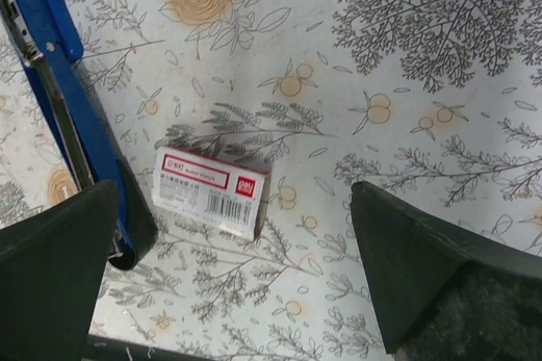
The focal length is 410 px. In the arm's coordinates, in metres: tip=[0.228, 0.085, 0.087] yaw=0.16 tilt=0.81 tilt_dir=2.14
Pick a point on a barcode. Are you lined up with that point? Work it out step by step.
Barcode: pixel (218, 204)
Going straight down, the gripper lands at: (292, 152)
Error right in the picture ≈ -0.036 m
Error up in the picture ≈ -0.029 m
Picture right, in the arm's axes = (cos(yaw), sin(yaw)) = (cos(0.16), sin(0.16)) = (0.987, 0.159)
Picture up, in the arm's axes = (-sin(yaw), cos(yaw)) = (-0.159, 0.987)
Move = error right × picture right + error up × picture up = -0.036 × (0.987, 0.159) + (-0.029) × (-0.159, 0.987) = (-0.031, -0.034) m
New position = tip + move = (0.228, 0.085) + (-0.031, -0.034) = (0.197, 0.051) m
Length of the move = √((-0.031)² + (-0.034)²) = 0.046 m
Lined up (within 0.02 m)? 0.046 ≥ 0.02, so no
